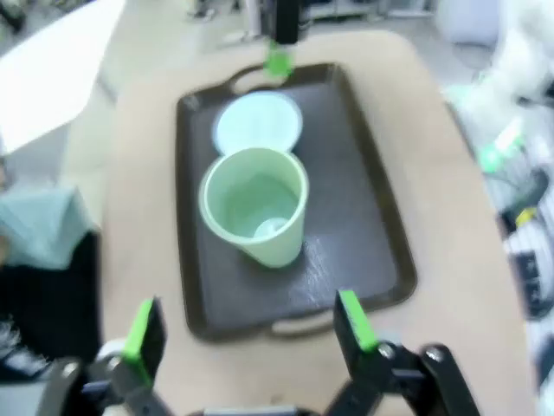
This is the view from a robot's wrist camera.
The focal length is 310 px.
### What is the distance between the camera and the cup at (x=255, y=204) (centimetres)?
36.8 centimetres.

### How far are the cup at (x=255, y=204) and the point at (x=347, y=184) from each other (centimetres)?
13.8 centimetres.

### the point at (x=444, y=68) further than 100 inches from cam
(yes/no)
No.

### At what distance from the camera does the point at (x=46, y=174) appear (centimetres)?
163.9 centimetres.

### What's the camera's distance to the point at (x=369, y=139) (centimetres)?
42.5 centimetres.

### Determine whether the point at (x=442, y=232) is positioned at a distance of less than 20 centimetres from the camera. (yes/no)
No.

